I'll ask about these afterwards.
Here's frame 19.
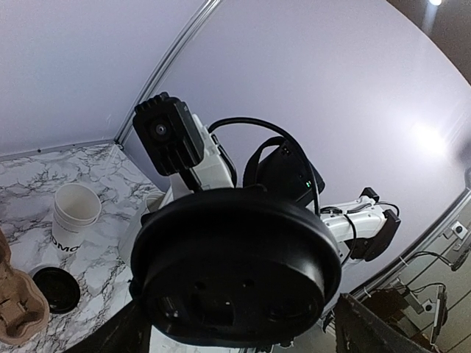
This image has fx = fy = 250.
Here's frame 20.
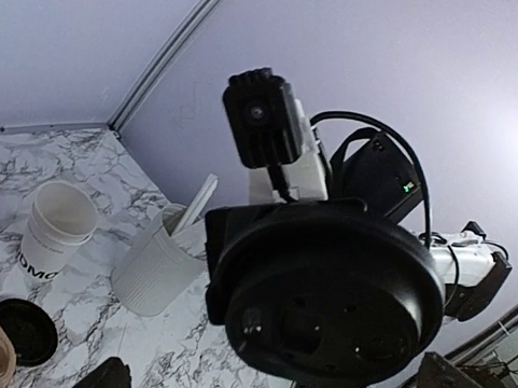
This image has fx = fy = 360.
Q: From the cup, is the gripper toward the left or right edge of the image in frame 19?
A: Right.
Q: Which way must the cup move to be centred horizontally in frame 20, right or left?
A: Right.
